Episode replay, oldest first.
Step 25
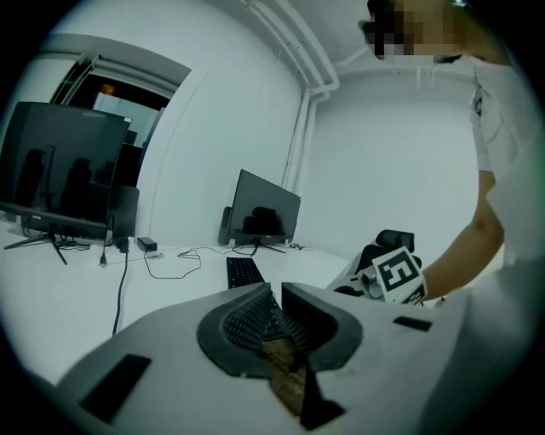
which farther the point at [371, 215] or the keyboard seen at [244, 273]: the point at [371, 215]
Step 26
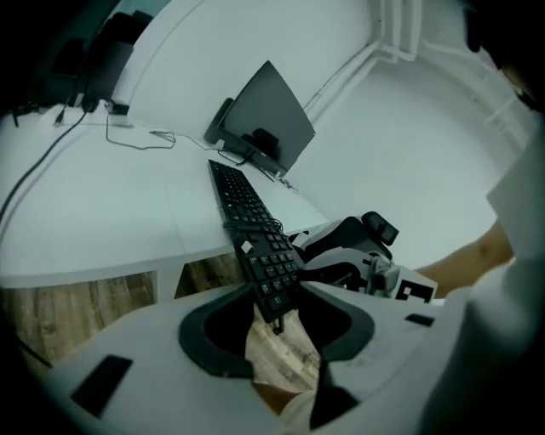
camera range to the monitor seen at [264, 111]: 508 millimetres
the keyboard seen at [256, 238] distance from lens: 210 millimetres
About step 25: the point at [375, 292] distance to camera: 148 millimetres
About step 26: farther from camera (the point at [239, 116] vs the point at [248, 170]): the point at [248, 170]
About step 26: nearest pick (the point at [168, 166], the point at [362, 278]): the point at [362, 278]
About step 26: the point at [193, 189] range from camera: 243 millimetres
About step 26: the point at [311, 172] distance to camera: 1218 millimetres
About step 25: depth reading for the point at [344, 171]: 1230 millimetres
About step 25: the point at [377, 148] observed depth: 1029 millimetres
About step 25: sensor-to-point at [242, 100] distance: 771 millimetres
